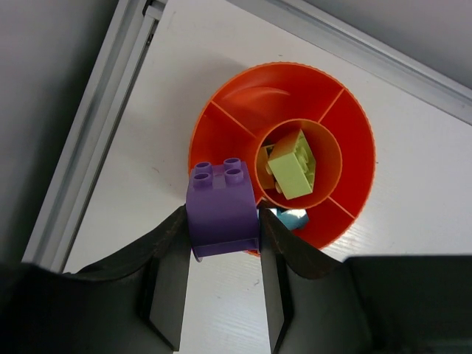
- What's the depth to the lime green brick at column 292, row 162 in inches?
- 7.4 in
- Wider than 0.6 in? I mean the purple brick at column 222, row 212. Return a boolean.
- true
